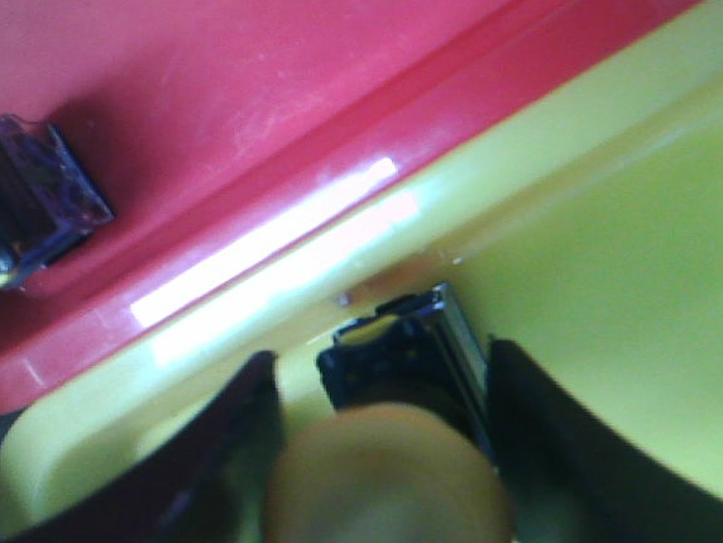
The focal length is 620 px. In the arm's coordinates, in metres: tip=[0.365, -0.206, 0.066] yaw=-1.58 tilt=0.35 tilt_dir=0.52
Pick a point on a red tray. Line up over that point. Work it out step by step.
Red tray: pixel (231, 81)
Where the gripper would land: (389, 394)
Gap right in the image ≈ -0.045 m
Gap up in the image ≈ 0.067 m
Image right, in the arm's axes = (cos(yaw), sin(yaw)) = (cos(-1.58), sin(-1.58)) = (-0.009, -1.000)
Image up, in the arm's axes = (-sin(yaw), cos(yaw)) = (1.000, -0.009)
Move = gap right × image right + gap up × image up = -0.045 × (-0.009, -1.000) + 0.067 × (1.000, -0.009) = (0.067, 0.044) m
Target = tip + move = (0.365, -0.206) + (0.067, 0.044) = (0.432, -0.162) m
Length of the move = √(0.067² + 0.044²) = 0.080 m
Lined up already (within 0.02 m)? 0.080 ≥ 0.02, so no
